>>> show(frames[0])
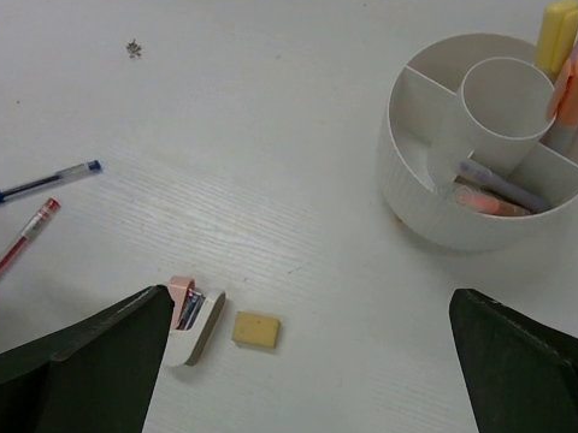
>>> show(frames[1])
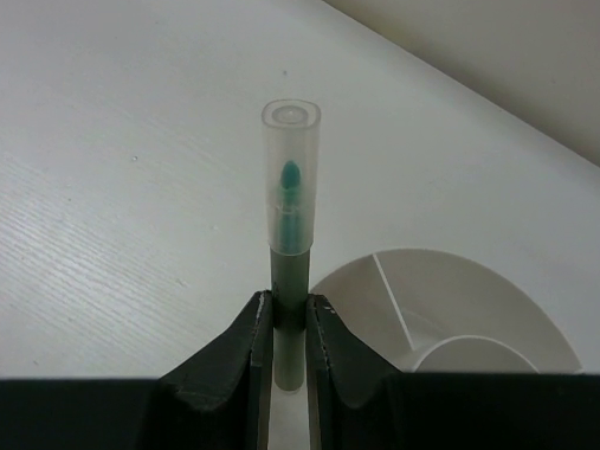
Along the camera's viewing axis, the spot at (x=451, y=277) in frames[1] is 21.2 centimetres out.
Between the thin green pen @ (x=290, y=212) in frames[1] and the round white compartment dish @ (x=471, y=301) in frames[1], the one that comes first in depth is the thin green pen.
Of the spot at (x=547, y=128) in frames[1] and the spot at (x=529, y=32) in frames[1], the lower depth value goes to the spot at (x=529, y=32) in frames[1].
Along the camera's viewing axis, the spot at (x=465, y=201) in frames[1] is 34.9 centimetres out.
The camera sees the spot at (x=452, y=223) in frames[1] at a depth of 33.7 centimetres.
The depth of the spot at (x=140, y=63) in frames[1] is 32.3 centimetres.
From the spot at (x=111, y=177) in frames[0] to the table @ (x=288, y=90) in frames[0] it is 17.6 centimetres.
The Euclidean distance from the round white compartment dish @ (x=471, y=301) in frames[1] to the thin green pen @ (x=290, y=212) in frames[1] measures 13.0 centimetres.
